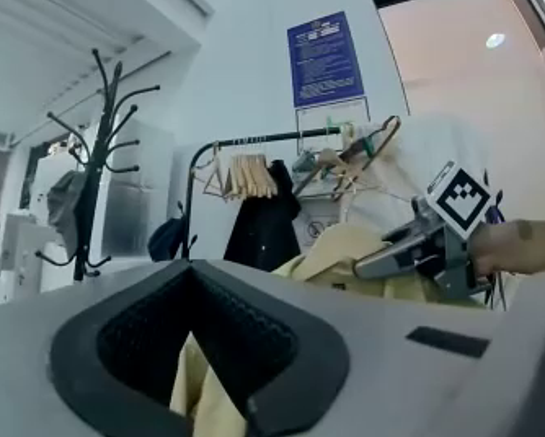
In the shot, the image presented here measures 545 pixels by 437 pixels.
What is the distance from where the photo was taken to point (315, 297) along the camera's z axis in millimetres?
92

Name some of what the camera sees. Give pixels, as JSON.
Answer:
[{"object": "thin tan strip", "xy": [212, 424]}]

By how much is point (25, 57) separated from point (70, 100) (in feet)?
2.59

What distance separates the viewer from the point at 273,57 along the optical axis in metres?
1.09

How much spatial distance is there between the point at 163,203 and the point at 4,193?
5.17 m

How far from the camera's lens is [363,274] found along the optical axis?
1.150 ft

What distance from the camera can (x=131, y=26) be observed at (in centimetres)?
125.6

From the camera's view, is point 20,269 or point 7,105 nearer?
point 20,269

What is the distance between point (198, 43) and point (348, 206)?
4.412 ft

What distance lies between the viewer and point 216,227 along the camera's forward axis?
3.982 ft

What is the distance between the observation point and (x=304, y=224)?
3.518ft

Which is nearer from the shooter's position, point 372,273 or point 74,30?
point 372,273

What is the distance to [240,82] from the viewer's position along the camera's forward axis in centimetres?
116.7

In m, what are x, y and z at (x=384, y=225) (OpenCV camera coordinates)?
(0.348, 0.033, 0.817)

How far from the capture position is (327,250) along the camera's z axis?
375mm

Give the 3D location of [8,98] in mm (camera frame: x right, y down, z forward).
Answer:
(-3638, -1475, 1849)

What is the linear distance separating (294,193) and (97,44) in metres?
2.06
